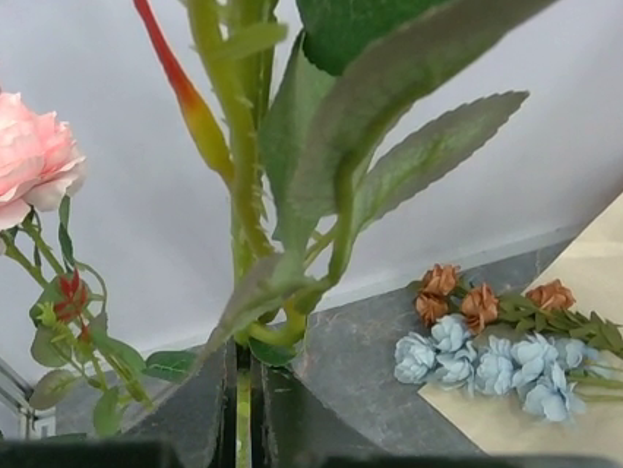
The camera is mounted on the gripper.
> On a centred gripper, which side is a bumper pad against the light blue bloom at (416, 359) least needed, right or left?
left
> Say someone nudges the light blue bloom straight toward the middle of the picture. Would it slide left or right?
left
